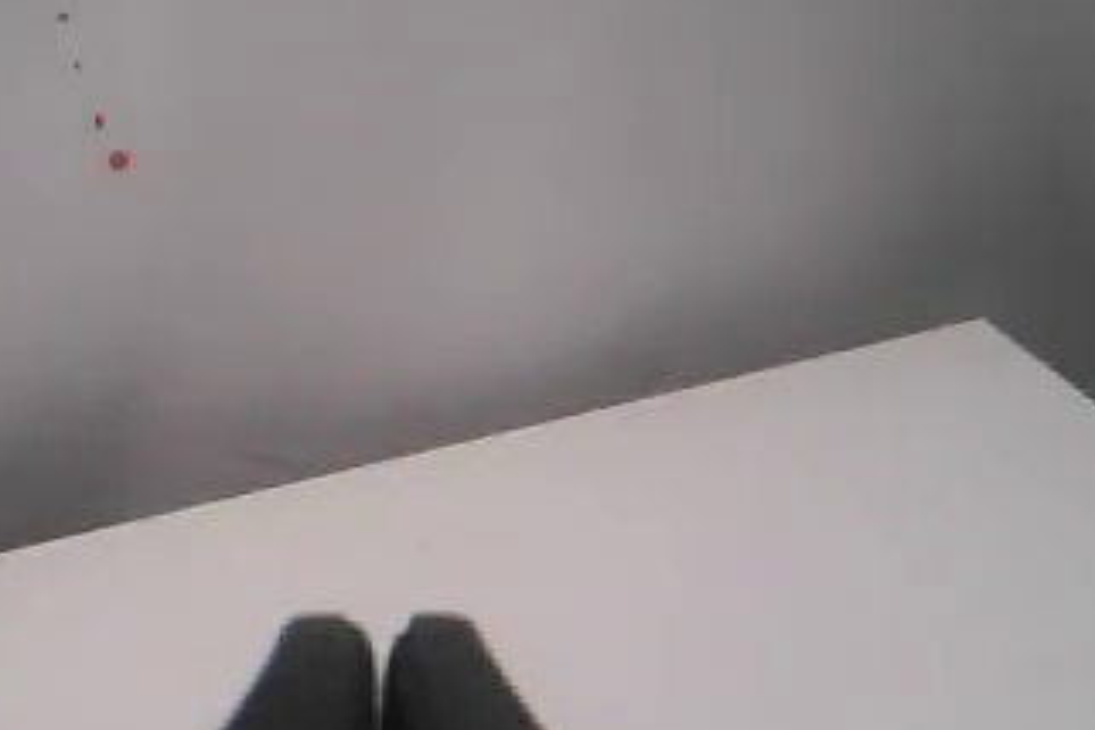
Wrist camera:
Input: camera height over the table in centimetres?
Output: 28.6 cm
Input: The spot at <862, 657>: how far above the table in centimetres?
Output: 0.0 cm
